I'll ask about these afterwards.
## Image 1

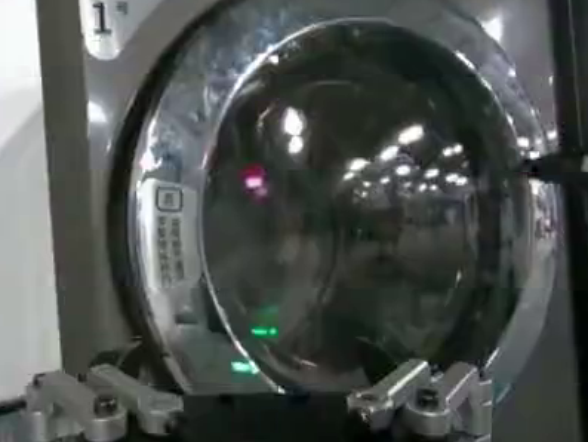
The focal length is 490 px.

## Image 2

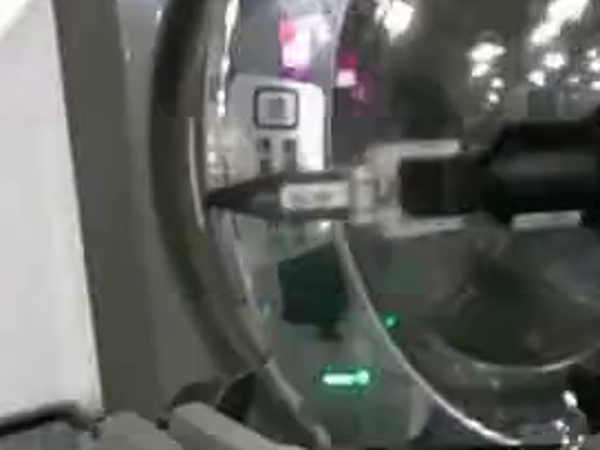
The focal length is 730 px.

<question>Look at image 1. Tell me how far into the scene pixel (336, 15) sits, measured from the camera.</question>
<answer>About 21.5 inches.</answer>
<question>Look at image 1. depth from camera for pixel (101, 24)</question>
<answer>The depth is 18.2 inches.</answer>
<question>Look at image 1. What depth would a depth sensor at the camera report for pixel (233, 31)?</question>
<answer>Roughly 19.9 inches.</answer>
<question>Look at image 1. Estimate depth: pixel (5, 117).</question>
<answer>43.6 inches from the camera.</answer>
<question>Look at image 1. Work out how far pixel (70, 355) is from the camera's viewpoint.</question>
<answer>Around 18.2 inches.</answer>
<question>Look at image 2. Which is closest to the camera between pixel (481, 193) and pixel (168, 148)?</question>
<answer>Pixel (481, 193) is closer.</answer>
